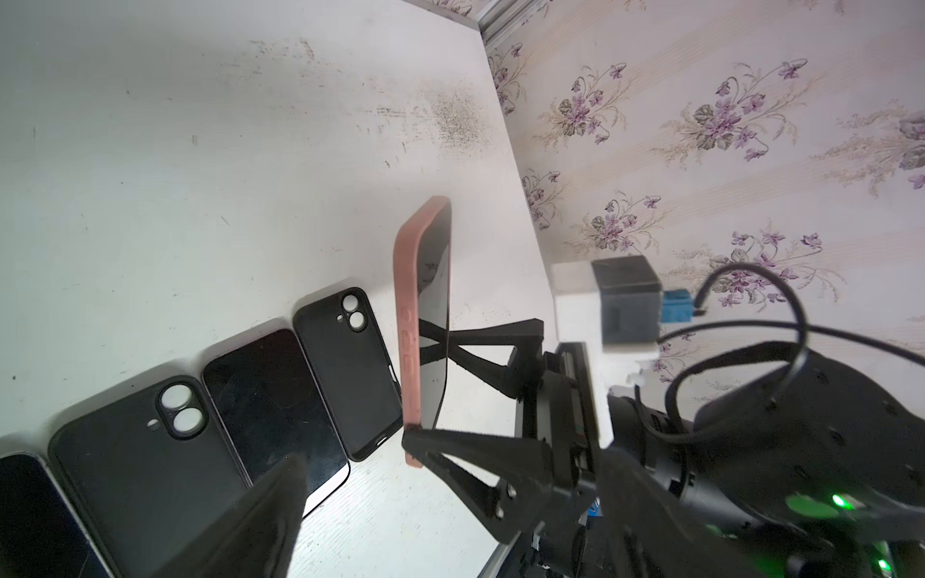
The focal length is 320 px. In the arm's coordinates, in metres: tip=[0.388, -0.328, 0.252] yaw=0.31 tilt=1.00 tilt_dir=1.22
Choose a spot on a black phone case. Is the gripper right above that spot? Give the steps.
Black phone case: pixel (348, 356)
Going straight down, the gripper lands at: (254, 411)
Error right in the image ≈ 0.076 m
Error up in the image ≈ 0.045 m
Image right, in the arm's axes = (cos(yaw), sin(yaw)) = (cos(0.31), sin(0.31)) = (0.952, 0.305)
Image up, in the arm's axes = (-sin(yaw), cos(yaw)) = (-0.305, 0.952)
Move = error right · image right + error up · image up = 0.076 · (0.952, 0.305) + 0.045 · (-0.305, 0.952) = (0.059, 0.066) m
Goal = tip + move = (0.388, -0.328) + (0.059, 0.066) = (0.447, -0.262) m
Length of the move = √(0.059² + 0.066²) = 0.089 m
Lined up (within 0.02 m)? 0.089 ≥ 0.02, so no
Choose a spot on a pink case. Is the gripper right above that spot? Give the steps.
Pink case: pixel (409, 235)
Going straight down, the gripper lands at: (254, 411)
Error right in the image ≈ 0.004 m
Error up in the image ≈ 0.082 m
Image right, in the arm's axes = (cos(yaw), sin(yaw)) = (cos(0.31), sin(0.31)) = (0.952, 0.305)
Image up, in the arm's axes = (-sin(yaw), cos(yaw)) = (-0.305, 0.952)
Move = error right · image right + error up · image up = 0.004 · (0.952, 0.305) + 0.082 · (-0.305, 0.952) = (-0.021, 0.079) m
Goal = tip + move = (0.388, -0.328) + (-0.021, 0.079) = (0.367, -0.249) m
Length of the move = √((-0.021)² + 0.079²) = 0.082 m
Lined up (within 0.02 m)? 0.082 ≥ 0.02, so no
